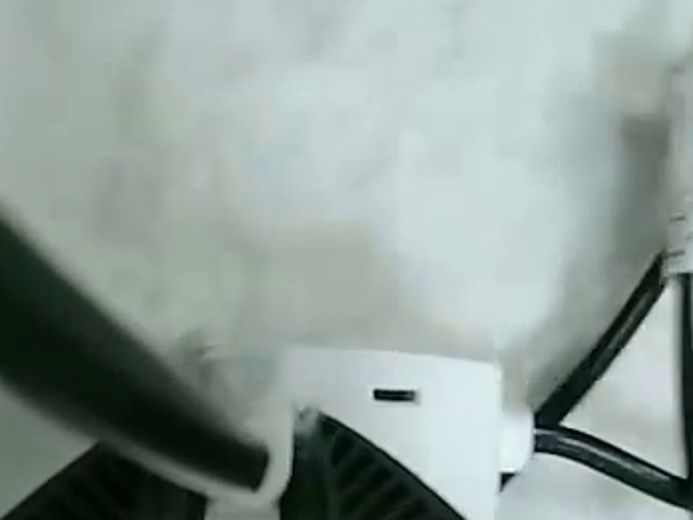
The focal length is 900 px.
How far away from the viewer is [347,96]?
19.2 cm

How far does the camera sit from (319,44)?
0.638 feet

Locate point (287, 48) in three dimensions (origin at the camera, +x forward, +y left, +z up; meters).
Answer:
(0.193, 0.013, 0.045)

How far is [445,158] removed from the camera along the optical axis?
191 mm

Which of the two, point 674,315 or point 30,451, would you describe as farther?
point 674,315

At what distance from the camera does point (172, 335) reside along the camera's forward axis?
0.174 m

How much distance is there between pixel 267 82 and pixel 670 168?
8.5 cm

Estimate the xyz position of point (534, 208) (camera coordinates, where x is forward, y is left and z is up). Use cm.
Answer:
(19.0, -3.8, 1.0)

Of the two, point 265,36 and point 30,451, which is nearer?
point 30,451

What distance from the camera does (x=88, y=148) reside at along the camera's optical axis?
182 millimetres

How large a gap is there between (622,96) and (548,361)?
0.060m

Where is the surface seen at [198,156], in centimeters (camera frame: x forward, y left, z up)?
(18.5, 3.1, 2.1)

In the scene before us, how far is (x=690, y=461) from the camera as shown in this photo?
0.589ft

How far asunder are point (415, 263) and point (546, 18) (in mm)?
63

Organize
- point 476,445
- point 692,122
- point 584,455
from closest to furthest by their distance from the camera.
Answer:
point 476,445 < point 584,455 < point 692,122

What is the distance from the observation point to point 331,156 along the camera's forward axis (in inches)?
7.42

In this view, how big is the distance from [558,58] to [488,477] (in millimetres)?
96

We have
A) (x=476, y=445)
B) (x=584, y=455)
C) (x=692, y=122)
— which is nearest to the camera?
(x=476, y=445)

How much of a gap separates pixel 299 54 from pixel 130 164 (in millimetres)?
43

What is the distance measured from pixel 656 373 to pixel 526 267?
0.032m

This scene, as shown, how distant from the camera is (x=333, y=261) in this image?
0.182 m

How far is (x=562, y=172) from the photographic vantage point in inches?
7.60

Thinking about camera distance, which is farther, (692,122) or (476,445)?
(692,122)
